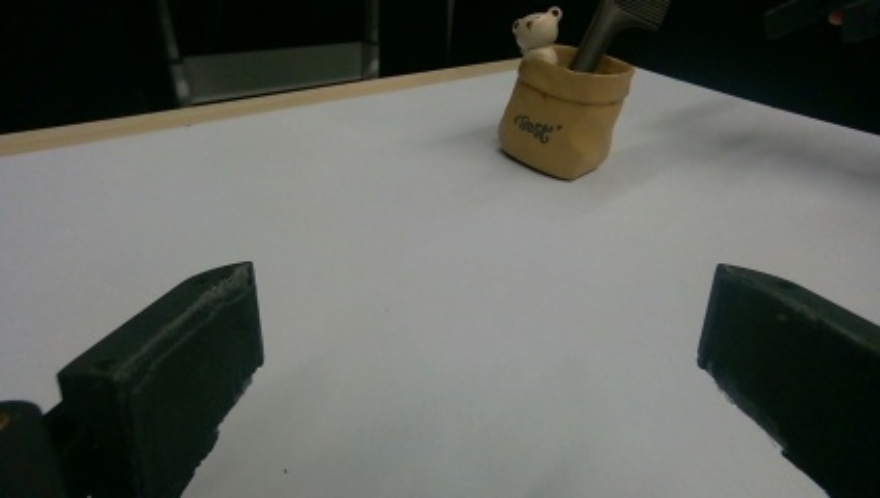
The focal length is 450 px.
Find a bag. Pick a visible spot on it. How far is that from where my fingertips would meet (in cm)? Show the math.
Where the fingertips would meet: at (478, 278), depth ≈ 11.4 cm
Bag: at (563, 106), depth ≈ 30.3 cm
Ahead = object depth - fingertip depth = 30.3 - 11.4 = 18.9 cm
Right of the fingertips ≈ 7.4 cm
Down from the fingertips ≈ -10.3 cm
Total distance = √(ahead² + right² + down²) = √(18.9² + 7.4² + (-10.3)²) = 22.8 cm
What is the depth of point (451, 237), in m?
0.263
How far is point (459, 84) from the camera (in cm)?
49.9
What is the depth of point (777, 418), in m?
0.073
